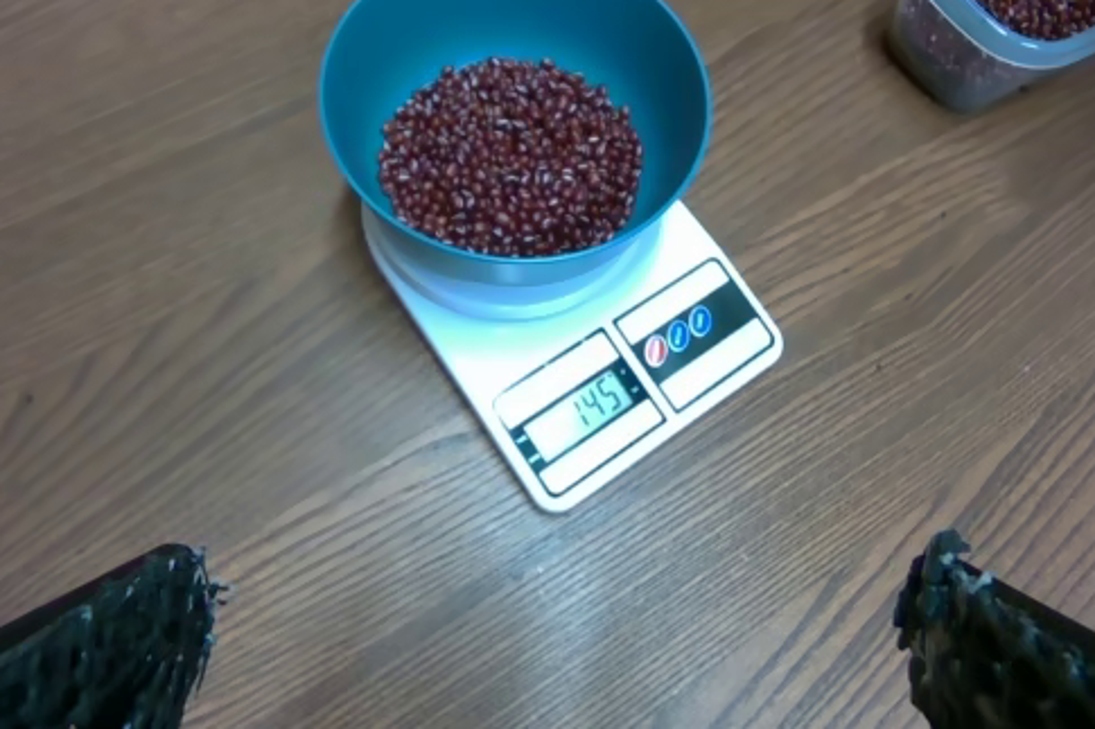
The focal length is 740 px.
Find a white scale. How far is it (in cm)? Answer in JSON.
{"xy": [592, 359], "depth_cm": 35.6}
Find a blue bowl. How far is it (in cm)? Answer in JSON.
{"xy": [531, 1], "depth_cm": 36.0}
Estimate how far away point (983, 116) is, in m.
0.463
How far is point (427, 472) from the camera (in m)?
0.349
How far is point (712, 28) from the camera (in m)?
0.467
